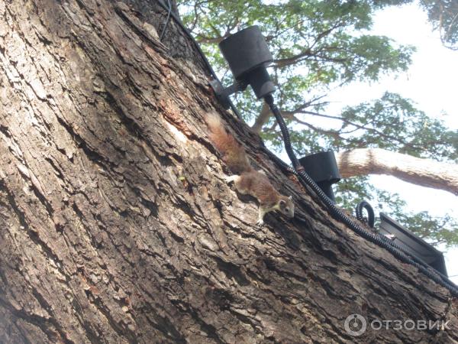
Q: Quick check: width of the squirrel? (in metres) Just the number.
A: 0.08
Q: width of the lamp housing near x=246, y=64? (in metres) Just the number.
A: 0.13
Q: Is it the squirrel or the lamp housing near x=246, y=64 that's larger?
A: squirrel
